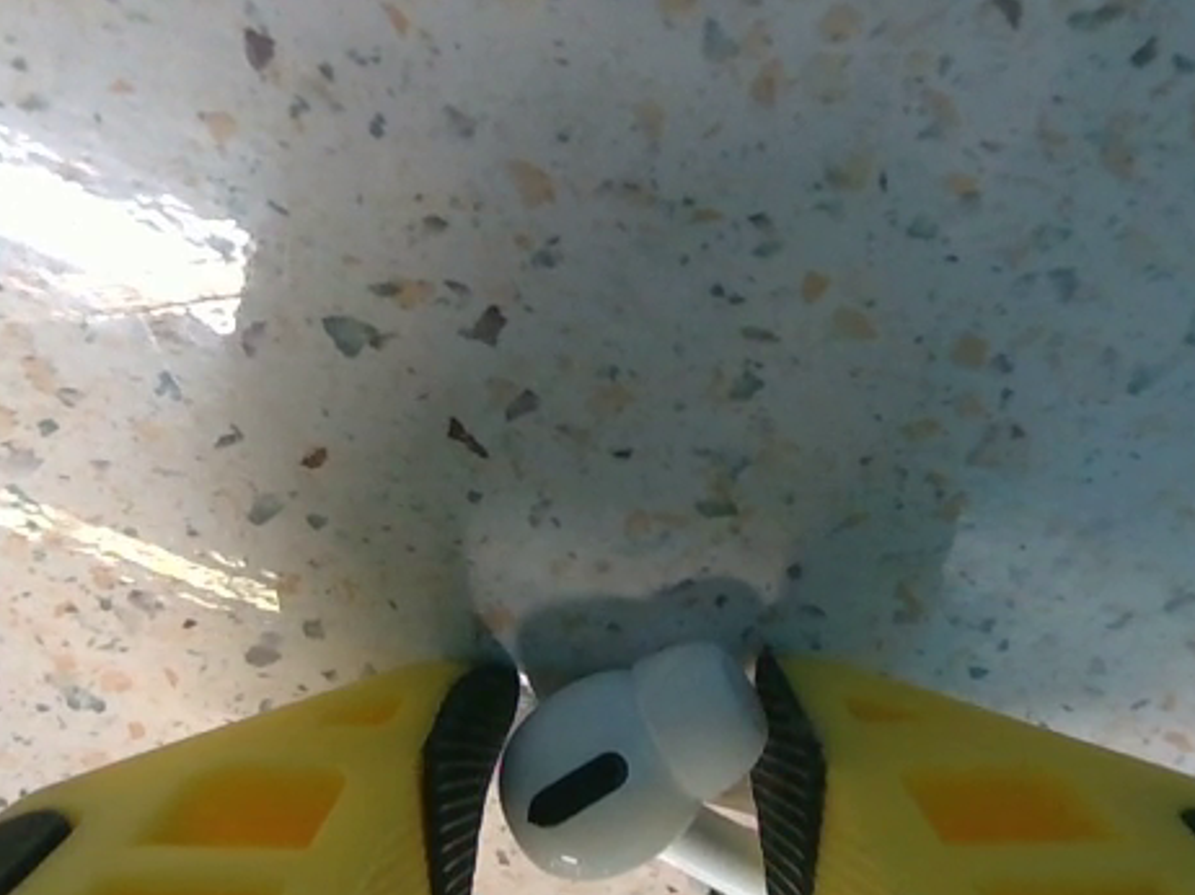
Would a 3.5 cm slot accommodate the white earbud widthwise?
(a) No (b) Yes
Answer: (b)
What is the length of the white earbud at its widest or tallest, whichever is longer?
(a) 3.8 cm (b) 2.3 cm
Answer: (b)
